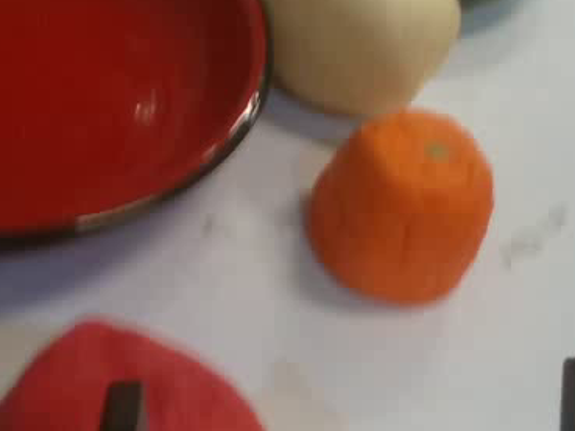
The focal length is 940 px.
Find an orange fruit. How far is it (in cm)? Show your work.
Position in the image: (401, 207)
Endpoints: (360, 292), (447, 116)
Span in the image = sqrt((447 - 360)^2 + (292 - 116)^2) = 196 px
Actual span ≈ 6.9 cm
Depth = focal length * actual span / span in the image = 940 * 6.9 / 196 = 33.1 cm
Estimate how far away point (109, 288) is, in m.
0.317
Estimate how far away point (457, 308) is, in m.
0.345
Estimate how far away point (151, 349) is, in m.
0.256
